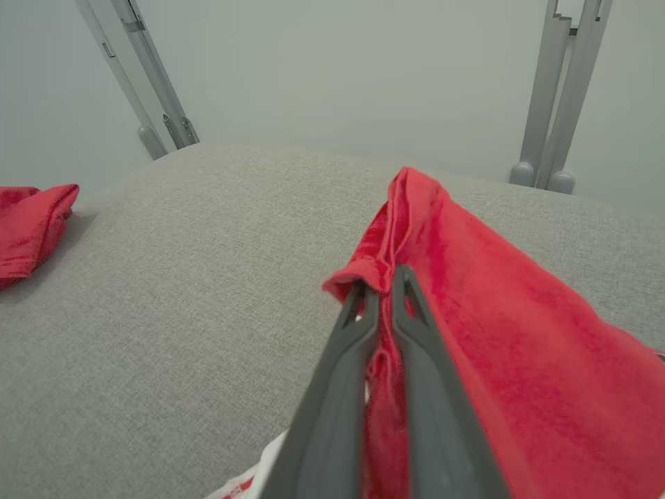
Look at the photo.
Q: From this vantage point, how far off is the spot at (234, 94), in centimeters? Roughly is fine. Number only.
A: 94
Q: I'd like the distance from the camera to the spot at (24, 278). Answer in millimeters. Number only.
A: 371
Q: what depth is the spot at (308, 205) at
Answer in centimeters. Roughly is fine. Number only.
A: 36
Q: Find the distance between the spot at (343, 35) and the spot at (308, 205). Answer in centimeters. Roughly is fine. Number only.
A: 47
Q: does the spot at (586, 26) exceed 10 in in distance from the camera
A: yes
